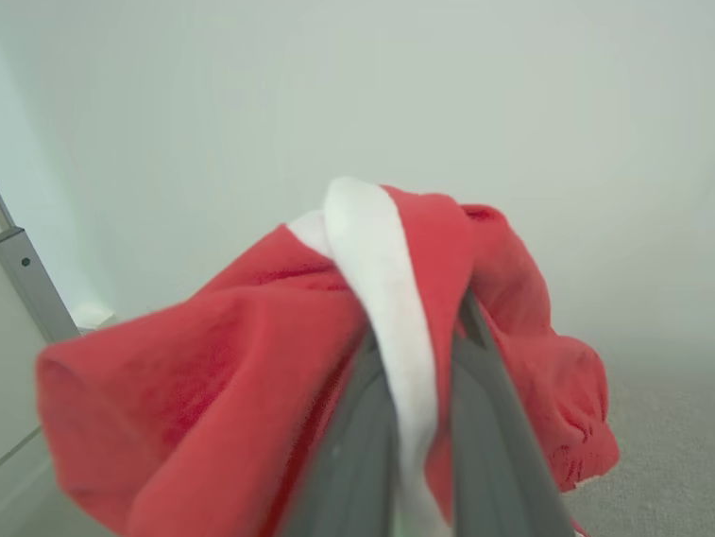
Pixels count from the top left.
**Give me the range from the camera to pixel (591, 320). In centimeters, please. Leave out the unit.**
47.7

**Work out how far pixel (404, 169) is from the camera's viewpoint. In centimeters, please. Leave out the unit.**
49.1

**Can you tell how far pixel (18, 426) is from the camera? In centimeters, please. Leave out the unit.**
73.5

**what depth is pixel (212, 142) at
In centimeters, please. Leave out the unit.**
57.0

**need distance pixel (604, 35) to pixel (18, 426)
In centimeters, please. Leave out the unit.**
92.3

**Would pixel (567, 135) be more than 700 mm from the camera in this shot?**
Nope

